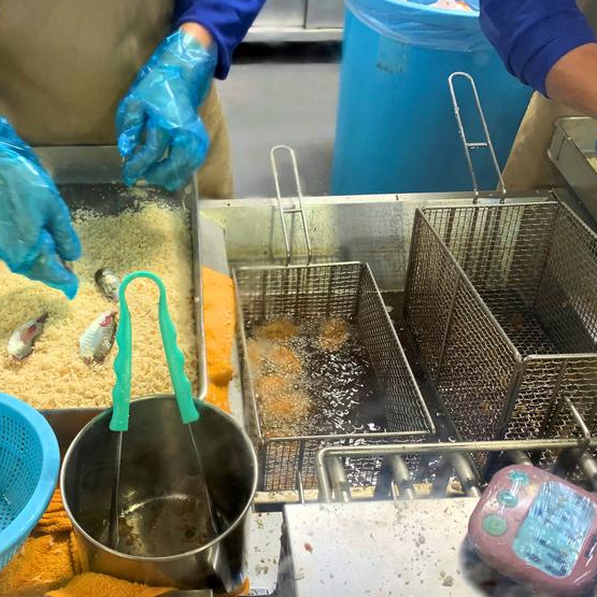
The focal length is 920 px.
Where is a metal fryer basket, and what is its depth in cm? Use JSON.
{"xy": [370, 336], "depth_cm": 113.4}
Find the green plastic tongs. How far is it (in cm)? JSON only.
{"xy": [125, 393], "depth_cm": 78.1}
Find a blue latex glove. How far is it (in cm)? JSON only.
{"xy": [14, 207], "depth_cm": 93.8}
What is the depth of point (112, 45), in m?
1.177
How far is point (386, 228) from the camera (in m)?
1.219
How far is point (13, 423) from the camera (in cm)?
80.6
